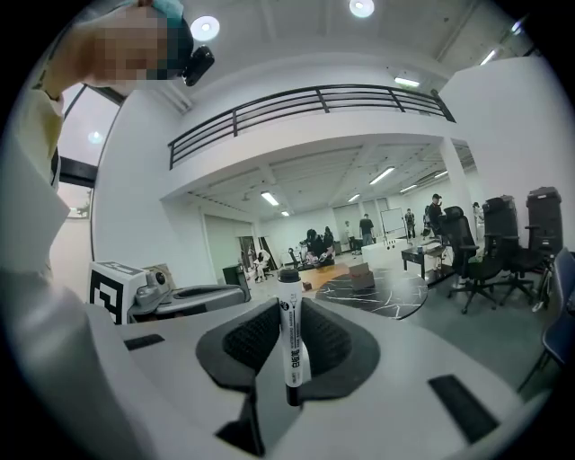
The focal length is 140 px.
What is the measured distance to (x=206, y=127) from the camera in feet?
6.87

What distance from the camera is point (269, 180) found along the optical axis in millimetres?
2754

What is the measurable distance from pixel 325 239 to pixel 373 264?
109.79 inches

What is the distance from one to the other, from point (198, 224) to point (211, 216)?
82.4 cm

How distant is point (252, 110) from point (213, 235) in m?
3.34

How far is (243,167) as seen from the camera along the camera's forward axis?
1.99m

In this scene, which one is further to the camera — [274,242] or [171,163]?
[274,242]

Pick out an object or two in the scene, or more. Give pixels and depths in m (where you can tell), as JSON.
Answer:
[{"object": "holder", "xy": [361, 270], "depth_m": 0.926}, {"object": "black cap", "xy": [287, 276]}]

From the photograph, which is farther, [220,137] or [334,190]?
[334,190]

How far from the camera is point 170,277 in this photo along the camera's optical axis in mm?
1858

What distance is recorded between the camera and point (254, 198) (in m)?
4.14

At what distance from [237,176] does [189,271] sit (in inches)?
89.49

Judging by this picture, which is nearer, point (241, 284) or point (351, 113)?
point (351, 113)

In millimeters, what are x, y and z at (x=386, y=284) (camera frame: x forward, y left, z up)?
(850, -740, -414)

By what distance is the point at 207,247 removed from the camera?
3.15 meters

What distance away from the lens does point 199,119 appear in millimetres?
2244

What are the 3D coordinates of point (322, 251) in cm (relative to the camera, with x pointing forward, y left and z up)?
(275.9, -71.9, -45.1)

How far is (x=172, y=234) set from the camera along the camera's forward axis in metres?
2.23
